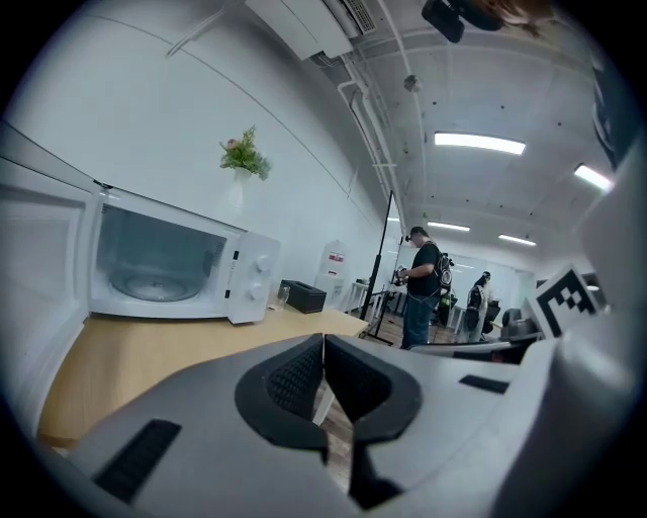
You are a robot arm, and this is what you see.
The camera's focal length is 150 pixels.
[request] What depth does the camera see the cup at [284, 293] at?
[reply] 62.3 cm, roughly.
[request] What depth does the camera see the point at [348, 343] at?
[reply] 9.0 cm, roughly.
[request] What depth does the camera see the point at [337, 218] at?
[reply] 226.4 cm, roughly.
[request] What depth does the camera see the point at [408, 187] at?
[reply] 392.1 cm, roughly.
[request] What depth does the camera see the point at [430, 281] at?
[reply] 144.9 cm, roughly.
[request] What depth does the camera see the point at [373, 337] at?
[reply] 220.0 cm, roughly.
